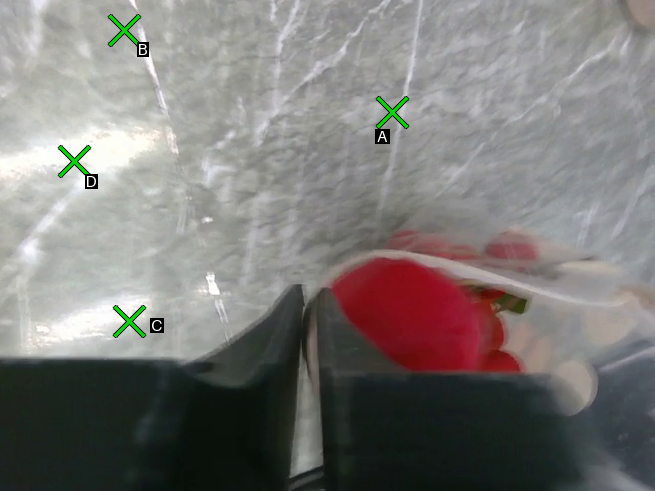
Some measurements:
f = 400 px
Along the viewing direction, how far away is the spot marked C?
~0.305 meters.

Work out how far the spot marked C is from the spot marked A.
~0.265 meters.

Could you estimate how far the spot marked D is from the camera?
~0.272 meters.

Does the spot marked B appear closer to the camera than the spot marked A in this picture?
Yes.

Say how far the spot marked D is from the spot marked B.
~0.094 meters.

